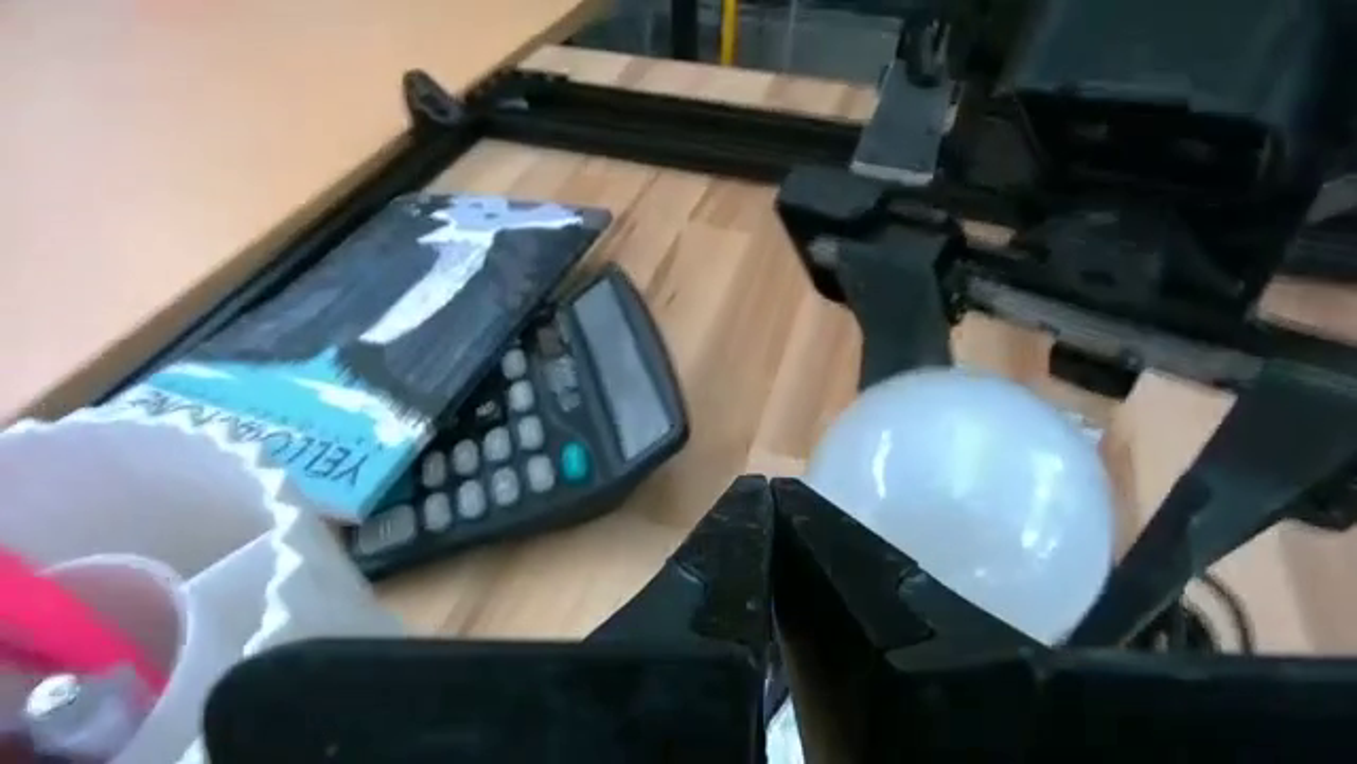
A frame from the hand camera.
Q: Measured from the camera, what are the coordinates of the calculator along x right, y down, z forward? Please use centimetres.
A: -4.8, 1.6, 27.9
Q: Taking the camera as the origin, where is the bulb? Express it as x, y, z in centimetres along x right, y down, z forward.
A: 4.8, 1.3, 12.1
